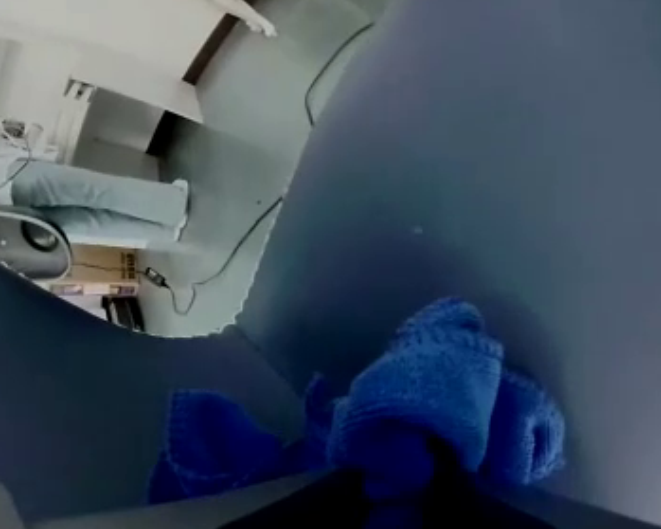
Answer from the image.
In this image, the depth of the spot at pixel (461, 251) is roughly 4.5 inches.
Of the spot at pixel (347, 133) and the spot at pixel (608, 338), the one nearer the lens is the spot at pixel (608, 338).
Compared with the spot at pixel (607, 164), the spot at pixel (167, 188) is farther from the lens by 52.2 inches.
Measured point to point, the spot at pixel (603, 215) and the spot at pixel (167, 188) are 64.8 inches apart.
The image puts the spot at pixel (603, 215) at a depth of 3.1 inches.
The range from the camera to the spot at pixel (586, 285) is 3.1 inches.
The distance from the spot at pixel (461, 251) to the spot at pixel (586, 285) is 2.1 inches.
